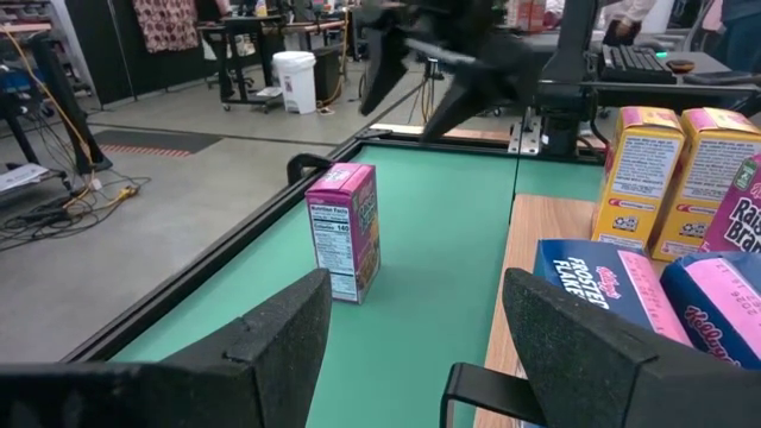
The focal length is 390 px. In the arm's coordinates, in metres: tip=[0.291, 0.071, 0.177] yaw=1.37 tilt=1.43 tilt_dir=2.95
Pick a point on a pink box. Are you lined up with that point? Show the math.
Pink box: at (733, 235)
Going straight down, the gripper lands: below the image
Gap right in the image ≈ 0.223 m
Gap up in the image ≈ 0.134 m
Image right, in the arm's axes = (cos(yaw), sin(yaw)) = (cos(1.37), sin(1.37)) = (0.199, 0.980)
Image up, in the arm's axes = (-sin(yaw), cos(yaw)) = (-0.980, 0.199)
Move = gap right × image right + gap up × image up = 0.223 × (0.199, 0.980) + 0.134 × (-0.980, 0.199) = (-0.087, 0.245) m
Target = tip + move = (0.291, 0.071) + (-0.087, 0.245) = (0.204, 0.316) m
Distance to move = √((-0.087)² + 0.245²) = 0.260 m
Lined up (within 0.02 m)? 0.260 ≥ 0.02, so no
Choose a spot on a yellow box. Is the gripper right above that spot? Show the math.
Yellow box: at (648, 142)
Going straight down, the gripper lands: below the image
Gap right in the image ≈ 0.197 m
Gap up in the image ≈ 0.206 m
Image right, in the arm's axes = (cos(yaw), sin(yaw)) = (cos(1.37), sin(1.37)) = (0.199, 0.980)
Image up, in the arm's axes = (-sin(yaw), cos(yaw)) = (-0.980, 0.199)
Move = gap right × image right + gap up × image up = 0.197 × (0.199, 0.980) + 0.206 × (-0.980, 0.199) = (-0.163, 0.234) m
Target = tip + move = (0.291, 0.071) + (-0.163, 0.234) = (0.128, 0.305) m
Distance to move = √((-0.163)² + 0.234²) = 0.285 m
Lined up (within 0.02 m)? 0.285 ≥ 0.02, so no
